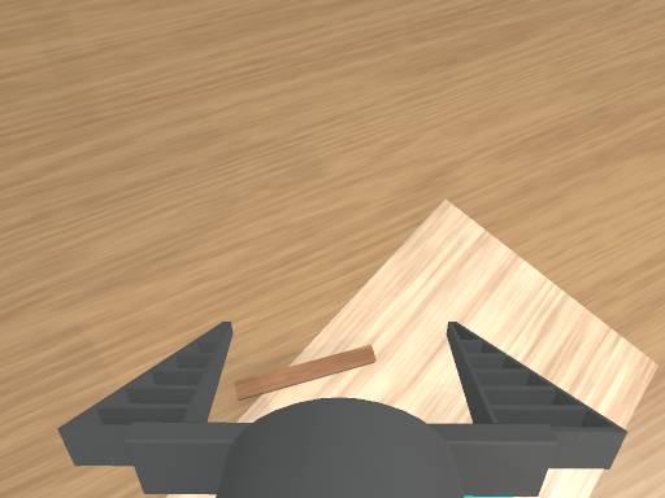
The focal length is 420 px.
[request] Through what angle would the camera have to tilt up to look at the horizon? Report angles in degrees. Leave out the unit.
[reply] 66
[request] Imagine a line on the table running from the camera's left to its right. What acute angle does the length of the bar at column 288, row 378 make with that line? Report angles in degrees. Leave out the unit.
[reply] 16
